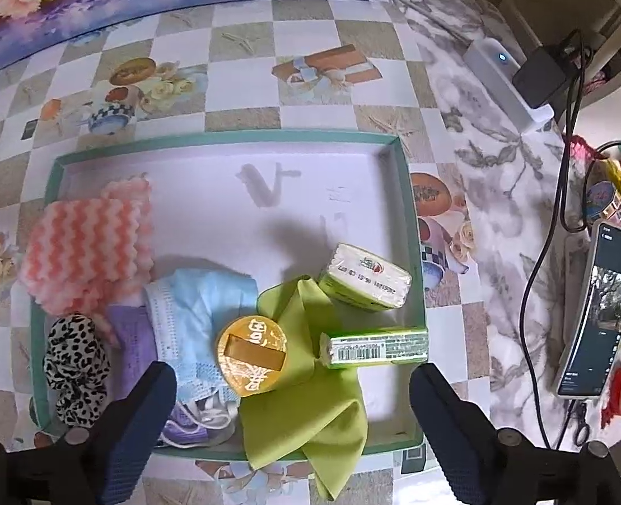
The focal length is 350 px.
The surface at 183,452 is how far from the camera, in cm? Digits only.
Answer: 19.6
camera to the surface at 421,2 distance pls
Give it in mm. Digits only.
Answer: 347
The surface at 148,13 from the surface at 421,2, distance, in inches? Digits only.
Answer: 13.5
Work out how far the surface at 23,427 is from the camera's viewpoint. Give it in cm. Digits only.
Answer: 20.1
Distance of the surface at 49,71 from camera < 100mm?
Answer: nope
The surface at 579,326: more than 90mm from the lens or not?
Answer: yep
